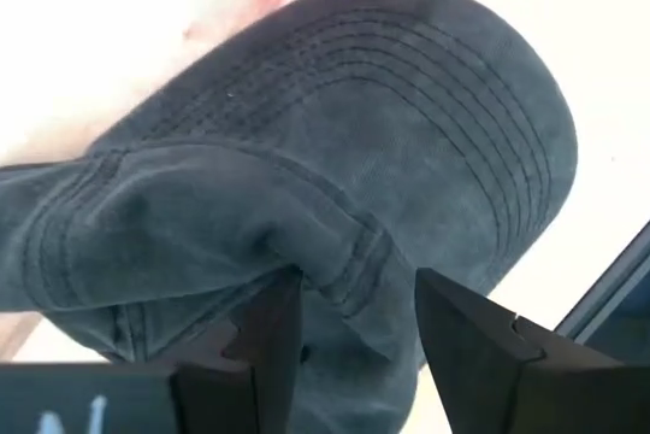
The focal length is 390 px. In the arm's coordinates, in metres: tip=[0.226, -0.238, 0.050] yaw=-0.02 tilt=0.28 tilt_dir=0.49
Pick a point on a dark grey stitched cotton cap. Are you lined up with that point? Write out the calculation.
Dark grey stitched cotton cap: pixel (350, 151)
Spot straight below the gripper: (347, 273)
Gap right in the image ~ 0.005 m
Gap up in the image ~ 0.037 m
Image right, in the arm's axes = (cos(yaw), sin(yaw)) = (cos(-0.02), sin(-0.02)) = (1.000, -0.020)
Image up, in the arm's axes = (-sin(yaw), cos(yaw)) = (0.020, 1.000)
Move = gap right * image right + gap up * image up = 0.005 * (1.000, -0.020) + 0.037 * (0.020, 1.000) = (0.006, 0.037) m
New position = tip + move = (0.226, -0.238) + (0.006, 0.037) = (0.232, -0.201) m
Length of the move = sqrt(0.006**2 + 0.037**2) = 0.037 m
Lined up (within 0.02 m)? 0.037 >= 0.02, so no
